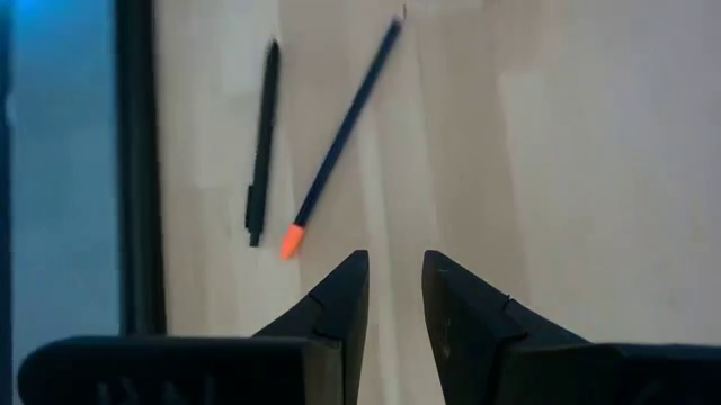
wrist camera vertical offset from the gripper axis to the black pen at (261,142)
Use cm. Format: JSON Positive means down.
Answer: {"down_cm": -1.1}
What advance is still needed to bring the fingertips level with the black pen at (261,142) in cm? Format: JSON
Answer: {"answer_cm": 15.7}
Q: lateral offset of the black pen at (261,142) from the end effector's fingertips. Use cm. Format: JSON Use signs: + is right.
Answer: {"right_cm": -8.2}
